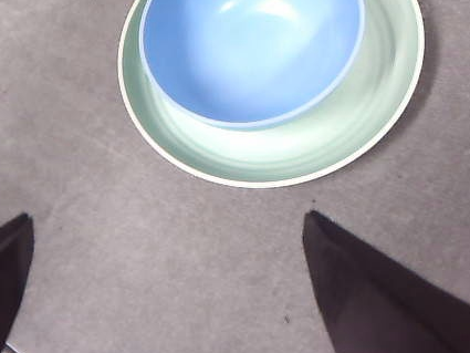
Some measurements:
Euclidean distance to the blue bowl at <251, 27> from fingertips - 27cm.
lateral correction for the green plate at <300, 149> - Right.
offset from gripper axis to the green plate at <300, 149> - Right by 9cm, down by 7cm.
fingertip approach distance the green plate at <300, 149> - 19cm.
